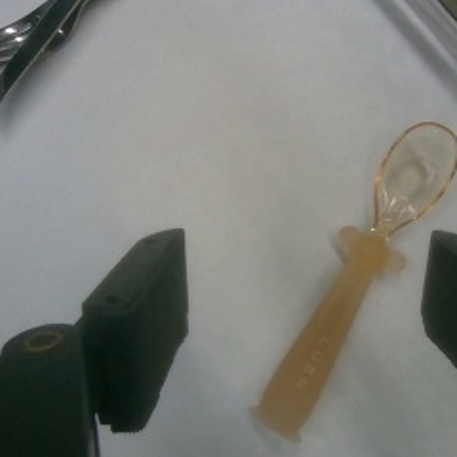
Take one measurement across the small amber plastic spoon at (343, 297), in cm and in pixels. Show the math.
Real size ≈ 13.9 cm
Endpoints: (269, 425), (443, 125)
Apparent size = sqrt((443 - 269)^2 + (425 - 125)^2) = 347 px
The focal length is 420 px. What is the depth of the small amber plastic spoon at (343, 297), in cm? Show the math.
Distance = focal length * real size / apparent size = 420 * 13.9 / 347 = 16.8 cm
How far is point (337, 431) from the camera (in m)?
0.155
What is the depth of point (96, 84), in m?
0.184
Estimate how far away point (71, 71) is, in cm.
18.6
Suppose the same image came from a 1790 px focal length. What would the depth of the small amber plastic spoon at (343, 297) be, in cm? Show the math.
Distance = focal length * real size / apparent size = 1790 * 13.9 / 347 = 71.7 cm
